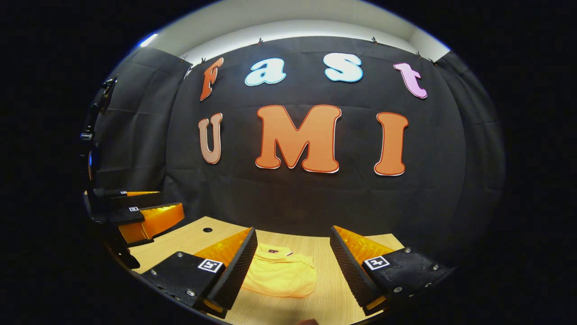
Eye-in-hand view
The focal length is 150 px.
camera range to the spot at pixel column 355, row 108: 50 cm
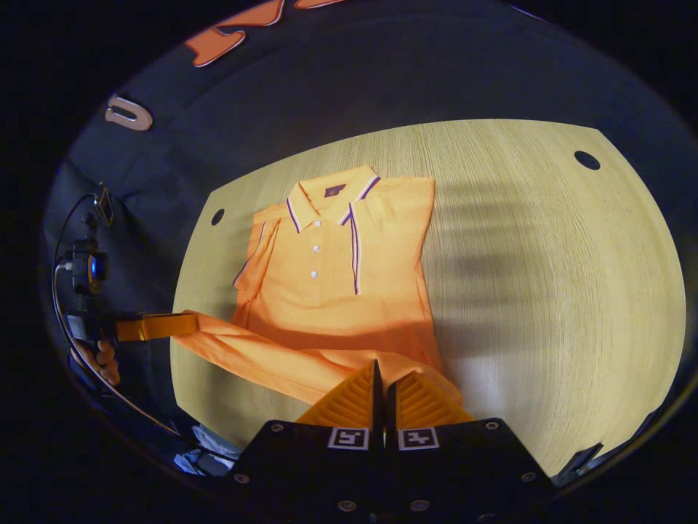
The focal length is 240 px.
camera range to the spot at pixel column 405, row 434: 6 cm
